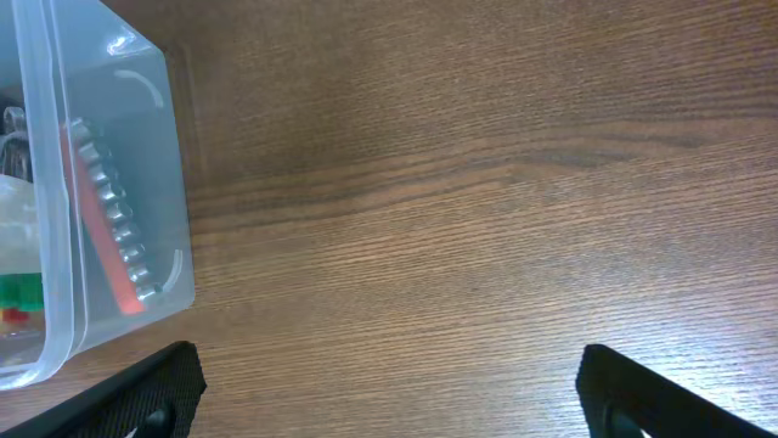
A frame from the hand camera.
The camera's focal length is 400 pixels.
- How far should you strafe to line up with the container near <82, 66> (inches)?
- Left by 7.7 inches
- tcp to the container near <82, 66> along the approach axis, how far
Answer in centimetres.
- 19.6 centimetres
